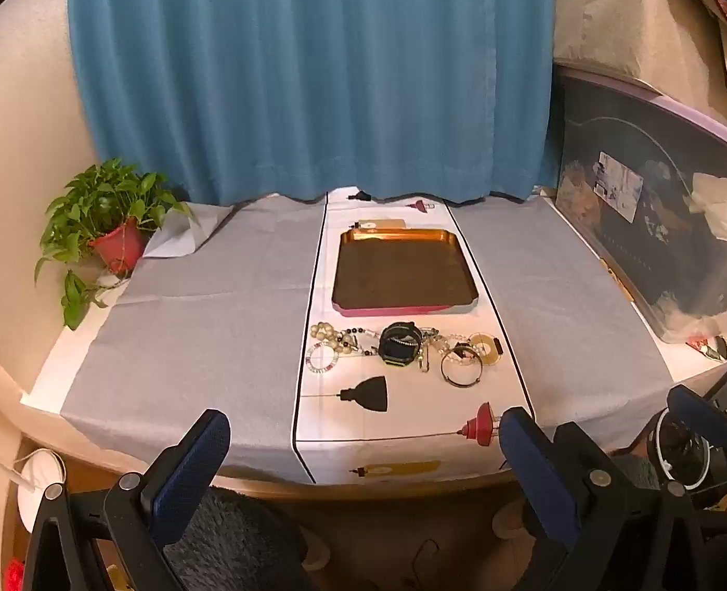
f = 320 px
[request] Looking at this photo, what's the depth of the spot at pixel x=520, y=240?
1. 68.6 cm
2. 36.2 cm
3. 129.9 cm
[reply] 1. 68.6 cm
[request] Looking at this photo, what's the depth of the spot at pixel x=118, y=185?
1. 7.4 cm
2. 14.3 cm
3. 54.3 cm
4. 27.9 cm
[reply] 3. 54.3 cm
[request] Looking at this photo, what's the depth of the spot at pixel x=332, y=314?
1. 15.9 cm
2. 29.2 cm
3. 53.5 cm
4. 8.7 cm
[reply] 3. 53.5 cm
